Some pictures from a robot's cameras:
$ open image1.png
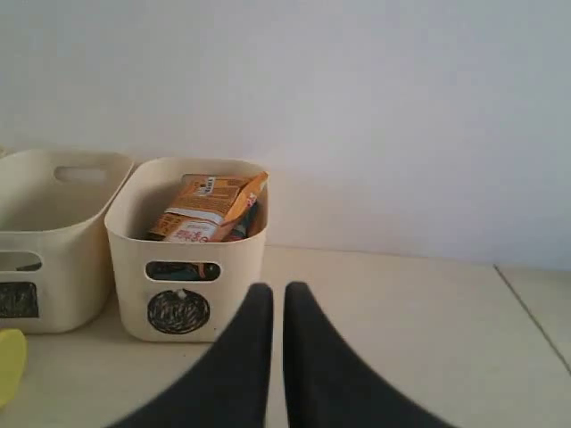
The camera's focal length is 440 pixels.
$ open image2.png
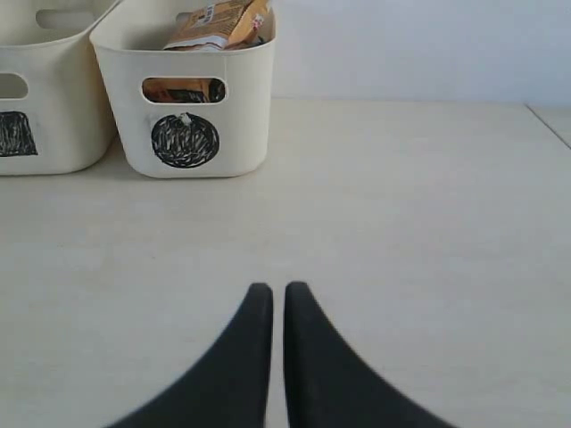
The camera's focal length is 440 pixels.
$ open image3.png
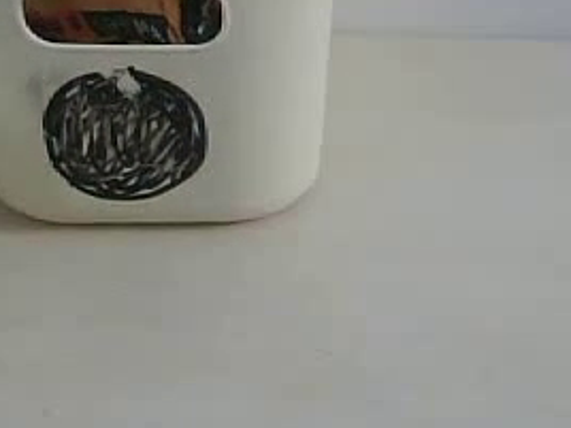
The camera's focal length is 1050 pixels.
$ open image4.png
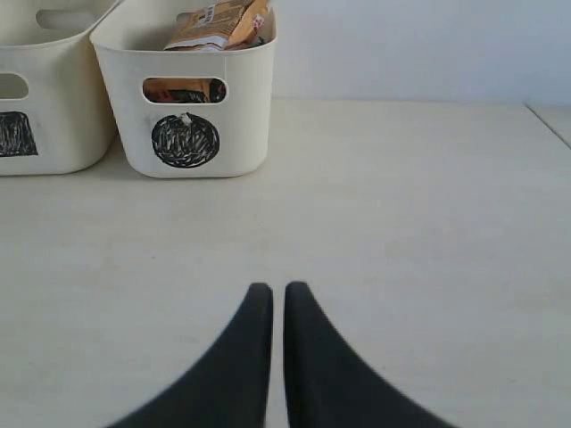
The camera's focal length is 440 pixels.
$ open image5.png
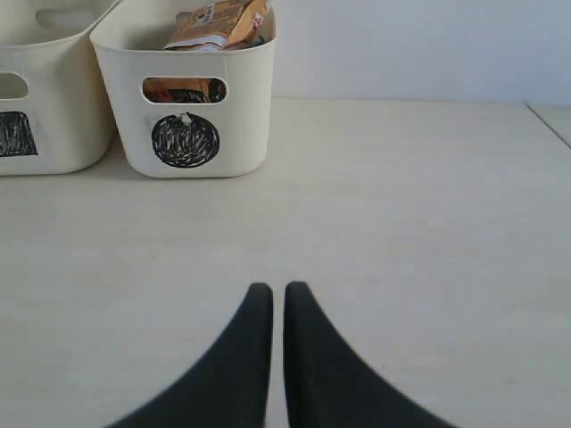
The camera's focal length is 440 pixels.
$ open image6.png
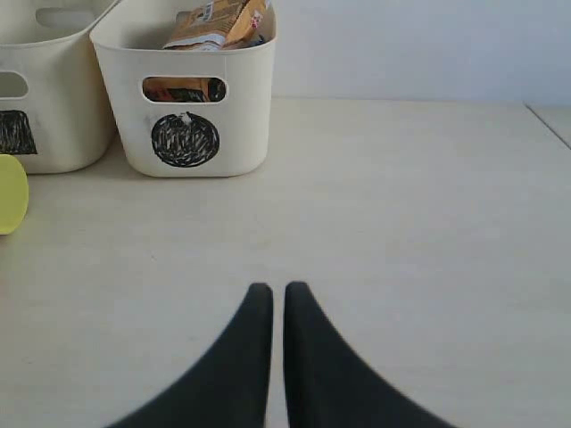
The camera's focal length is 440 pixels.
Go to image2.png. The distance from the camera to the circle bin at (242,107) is seventeen inches.
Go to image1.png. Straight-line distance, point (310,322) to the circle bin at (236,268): fifteen inches.
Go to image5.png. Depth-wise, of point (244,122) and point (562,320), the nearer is point (562,320).
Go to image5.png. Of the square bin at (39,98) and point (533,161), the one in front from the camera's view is the square bin at (39,98).
